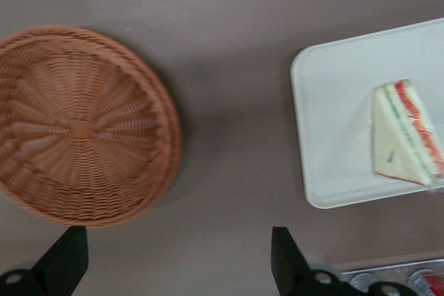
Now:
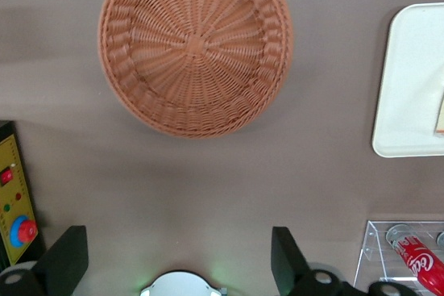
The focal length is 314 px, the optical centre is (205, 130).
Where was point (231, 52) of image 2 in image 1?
[123, 128]
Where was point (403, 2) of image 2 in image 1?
[300, 45]
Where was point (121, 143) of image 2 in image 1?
[38, 234]
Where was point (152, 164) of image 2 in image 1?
hidden
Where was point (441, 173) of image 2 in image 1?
[393, 213]
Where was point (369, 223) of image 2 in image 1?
hidden
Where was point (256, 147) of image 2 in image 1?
[181, 217]
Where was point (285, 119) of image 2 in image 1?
[205, 185]
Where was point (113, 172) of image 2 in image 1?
hidden
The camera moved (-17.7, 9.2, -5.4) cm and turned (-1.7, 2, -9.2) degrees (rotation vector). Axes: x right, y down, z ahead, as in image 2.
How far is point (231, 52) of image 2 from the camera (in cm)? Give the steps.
Match in image 1: (123, 128)
Lens distortion: small
With the camera's turn undone = (123, 128) rotated by (1.7, -2, 9.2) degrees = (113, 105)
Shift in x = 113 − 231 = -118 px
Pixels from centre = 113 − 205 = -92 px
Depth = (focal length × move right − pixels from centre × move ahead) ÷ shift = (314 × (-17.7) − (-92) × (-5.4)) ÷ (-118) = (-5557.8 − 496.8) ÷ (-118) = -6054.6 ÷ (-118) = 51.3 cm
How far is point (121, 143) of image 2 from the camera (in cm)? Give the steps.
Match in image 1: (38, 234)
Lens distortion: small
With the camera's turn undone = (38, 234) rotated by (1.7, -2, 9.2) degrees = (11, 197)
Shift in x = 11 − 121 = -110 px
Pixels from centre = 11 − 205 = -194 px
Depth = (focal length × move right − pixels from centre × move ahead) ÷ shift = (314 × (-17.7) − (-194) × (-5.4)) ÷ (-110) = (-5557.8 − 1047.6) ÷ (-110) = -6605.4 ÷ (-110) = 60.0 cm
